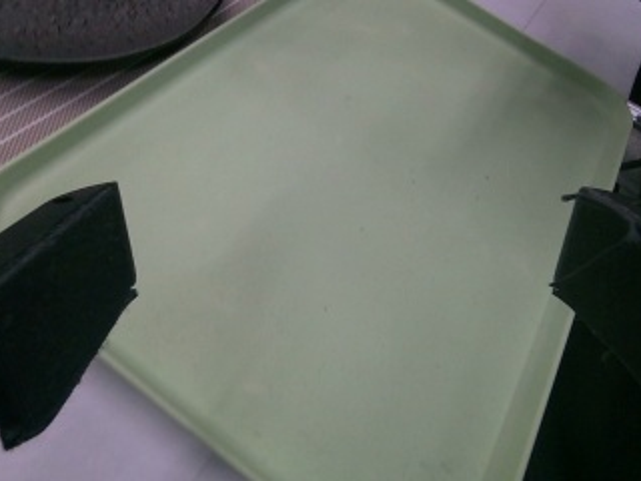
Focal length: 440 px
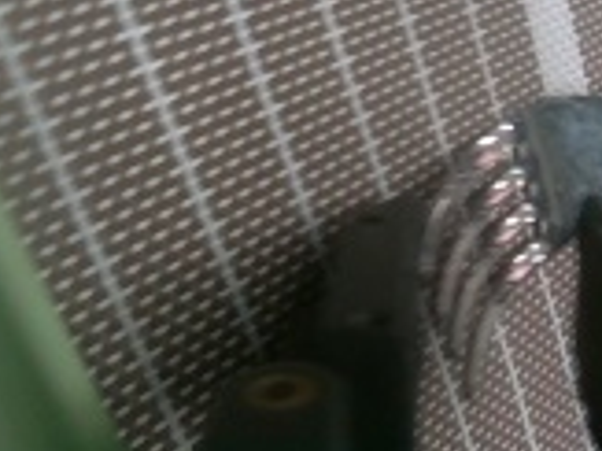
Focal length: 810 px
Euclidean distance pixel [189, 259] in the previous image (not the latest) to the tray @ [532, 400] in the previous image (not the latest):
17.7 cm
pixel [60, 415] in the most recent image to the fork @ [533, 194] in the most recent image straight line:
7.6 cm
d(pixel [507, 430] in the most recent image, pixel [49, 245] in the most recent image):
7.6 cm
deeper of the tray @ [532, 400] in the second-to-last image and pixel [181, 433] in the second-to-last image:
the tray @ [532, 400] in the second-to-last image
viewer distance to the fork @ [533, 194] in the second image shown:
12.1 cm
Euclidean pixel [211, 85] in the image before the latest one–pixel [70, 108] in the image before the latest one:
7.9 cm
